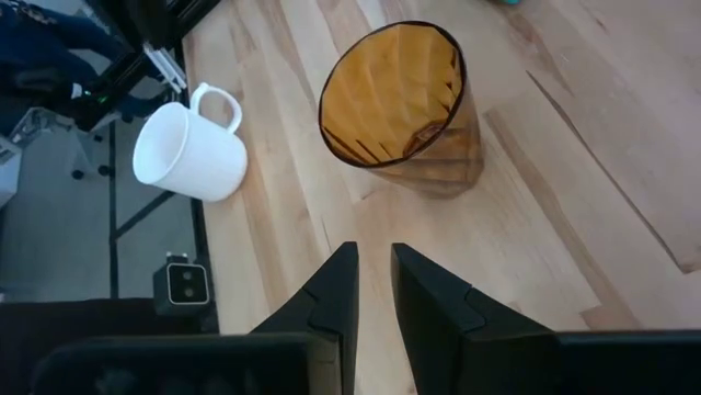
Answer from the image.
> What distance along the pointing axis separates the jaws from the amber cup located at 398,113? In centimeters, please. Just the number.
18.3
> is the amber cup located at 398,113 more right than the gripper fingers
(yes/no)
yes
